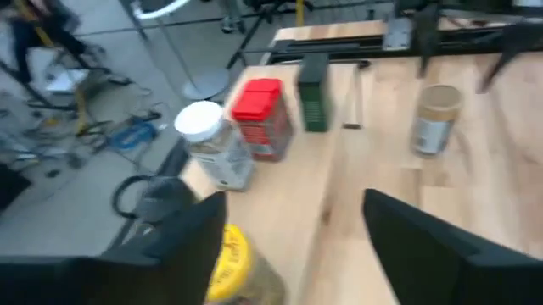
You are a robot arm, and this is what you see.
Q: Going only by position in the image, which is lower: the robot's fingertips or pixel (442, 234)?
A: In the image, pixel (442, 234) appears lower than the robot's fingertips.
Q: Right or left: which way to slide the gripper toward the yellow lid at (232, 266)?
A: Left, I think.
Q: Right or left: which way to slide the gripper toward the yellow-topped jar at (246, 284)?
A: Left, I think.
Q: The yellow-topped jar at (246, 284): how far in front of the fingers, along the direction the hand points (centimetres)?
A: 3.5 cm.
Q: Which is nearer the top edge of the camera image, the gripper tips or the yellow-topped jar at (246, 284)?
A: The gripper tips are closer to the top edge than the yellow-topped jar at (246, 284).
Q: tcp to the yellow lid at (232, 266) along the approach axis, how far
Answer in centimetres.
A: Roughly 3.6 cm ahead of the tips.
